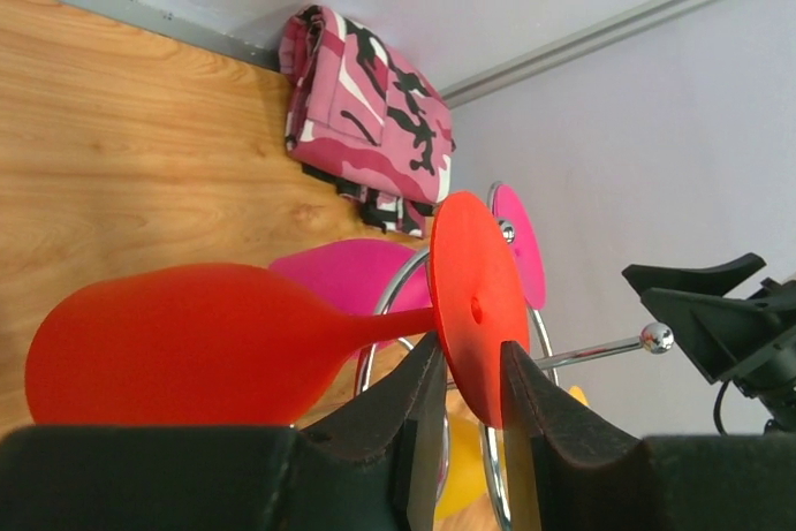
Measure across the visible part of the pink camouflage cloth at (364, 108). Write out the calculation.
Real size ≈ 22.9 cm
Endpoints: (282, 70), (452, 149)
Apparent size = √((452 - 282)² + (149 - 70)²) = 187 px
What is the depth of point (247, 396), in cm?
15.8
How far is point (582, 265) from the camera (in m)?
0.84
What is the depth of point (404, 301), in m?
0.30
